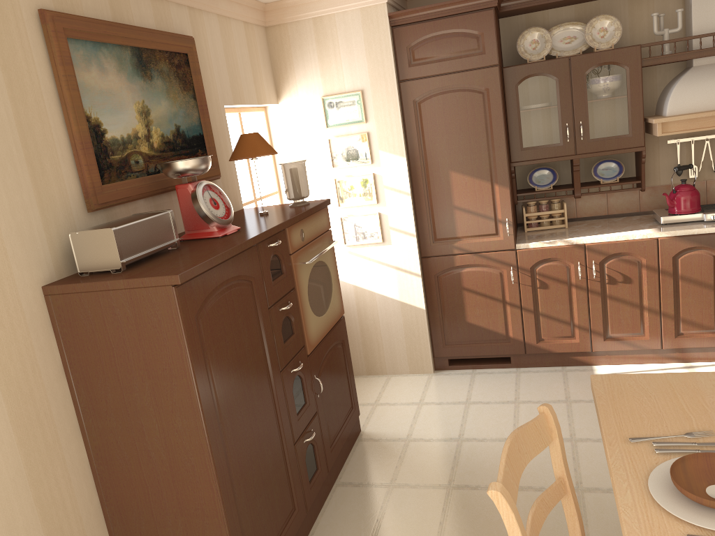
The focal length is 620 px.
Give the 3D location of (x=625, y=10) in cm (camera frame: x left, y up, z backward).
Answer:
(-169, 163, -391)

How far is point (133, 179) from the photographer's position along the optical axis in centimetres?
244

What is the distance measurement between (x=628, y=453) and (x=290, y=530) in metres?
1.45

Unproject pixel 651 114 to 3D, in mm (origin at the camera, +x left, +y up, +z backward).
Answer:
(-1906, 995, -4020)

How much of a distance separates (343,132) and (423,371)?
167 centimetres

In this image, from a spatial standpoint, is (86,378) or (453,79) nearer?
(86,378)

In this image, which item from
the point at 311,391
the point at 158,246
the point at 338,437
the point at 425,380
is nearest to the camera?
the point at 158,246

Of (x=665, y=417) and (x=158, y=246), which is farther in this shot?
(x=158, y=246)

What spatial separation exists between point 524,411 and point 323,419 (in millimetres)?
1231

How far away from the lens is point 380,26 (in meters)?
3.70

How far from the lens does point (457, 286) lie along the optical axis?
159 inches

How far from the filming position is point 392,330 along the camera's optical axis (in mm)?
4187

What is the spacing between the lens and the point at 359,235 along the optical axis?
13.4 feet

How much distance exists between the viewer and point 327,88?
3879mm

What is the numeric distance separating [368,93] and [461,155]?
69cm

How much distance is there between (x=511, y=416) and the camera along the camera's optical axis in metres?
3.47

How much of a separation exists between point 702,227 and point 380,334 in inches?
81.4

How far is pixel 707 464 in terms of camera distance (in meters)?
1.48

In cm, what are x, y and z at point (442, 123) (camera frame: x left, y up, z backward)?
(-52, 88, -379)

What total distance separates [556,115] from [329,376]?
7.21ft

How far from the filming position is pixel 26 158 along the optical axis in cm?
197

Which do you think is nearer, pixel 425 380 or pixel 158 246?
pixel 158 246

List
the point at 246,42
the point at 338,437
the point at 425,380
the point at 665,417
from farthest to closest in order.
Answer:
the point at 425,380
the point at 246,42
the point at 338,437
the point at 665,417
